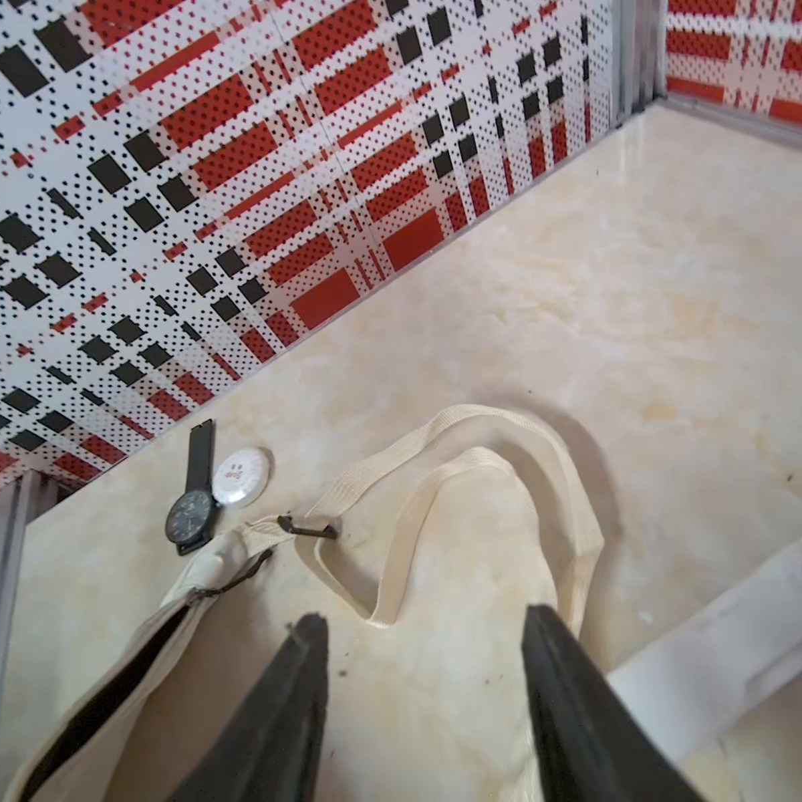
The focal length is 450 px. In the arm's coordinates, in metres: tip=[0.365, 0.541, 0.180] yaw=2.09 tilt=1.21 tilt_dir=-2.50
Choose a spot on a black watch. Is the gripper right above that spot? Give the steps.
Black watch: pixel (192, 519)
Where the gripper would land: (525, 743)
Error right in the image ≈ -0.226 m
Error up in the image ≈ 0.129 m
Image right, in the arm's axes = (cos(yaw), sin(yaw)) = (cos(2.09), sin(2.09)) = (-0.496, 0.868)
Image up, in the arm's axes = (-sin(yaw), cos(yaw)) = (-0.868, -0.496)
Move = error right × image right + error up × image up = -0.226 × (-0.496, 0.868) + 0.129 × (-0.868, -0.496) = (0.000, -0.260) m
New position = tip + move = (0.365, 0.541) + (0.000, -0.260) = (0.365, 0.281) m
Distance to move = √(0.000² + (-0.260)²) = 0.260 m
Lined up (within 0.02 m)? 0.260 ≥ 0.02, so no
